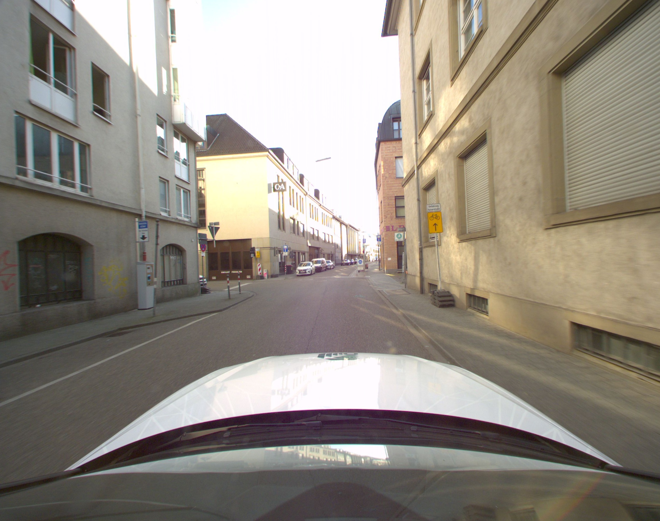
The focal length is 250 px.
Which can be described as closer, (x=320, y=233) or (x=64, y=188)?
(x=64, y=188)

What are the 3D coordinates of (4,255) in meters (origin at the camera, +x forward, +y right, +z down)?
(5.48, -7.32, -0.09)

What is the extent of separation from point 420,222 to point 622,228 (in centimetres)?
703

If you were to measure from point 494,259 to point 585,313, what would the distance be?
2.03 metres

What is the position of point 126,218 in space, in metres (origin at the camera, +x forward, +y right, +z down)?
(8.62, -7.28, -1.40)

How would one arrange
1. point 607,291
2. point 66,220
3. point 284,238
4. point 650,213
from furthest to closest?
point 284,238 > point 66,220 > point 607,291 > point 650,213

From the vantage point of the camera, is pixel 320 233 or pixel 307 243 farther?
pixel 320 233

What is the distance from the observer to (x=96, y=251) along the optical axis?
7521 mm

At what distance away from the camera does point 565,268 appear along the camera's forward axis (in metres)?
3.45

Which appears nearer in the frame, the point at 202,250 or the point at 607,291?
the point at 607,291

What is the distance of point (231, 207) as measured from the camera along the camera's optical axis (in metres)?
24.7

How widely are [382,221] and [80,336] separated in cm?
2255

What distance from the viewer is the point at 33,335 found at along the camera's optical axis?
583 centimetres

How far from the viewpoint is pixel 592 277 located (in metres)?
3.08

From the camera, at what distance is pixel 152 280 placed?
23.9 feet

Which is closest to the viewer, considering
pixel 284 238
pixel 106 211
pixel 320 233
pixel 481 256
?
pixel 481 256

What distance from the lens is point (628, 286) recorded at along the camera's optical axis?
2.70 meters

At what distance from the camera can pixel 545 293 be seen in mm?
3809

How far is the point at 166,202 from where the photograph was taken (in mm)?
10804

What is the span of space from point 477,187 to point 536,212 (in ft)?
7.27

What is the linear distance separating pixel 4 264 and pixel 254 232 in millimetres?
19262

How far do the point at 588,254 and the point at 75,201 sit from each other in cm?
1131

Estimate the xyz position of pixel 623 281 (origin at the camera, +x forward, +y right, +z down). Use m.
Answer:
(2.74, 3.21, 0.25)
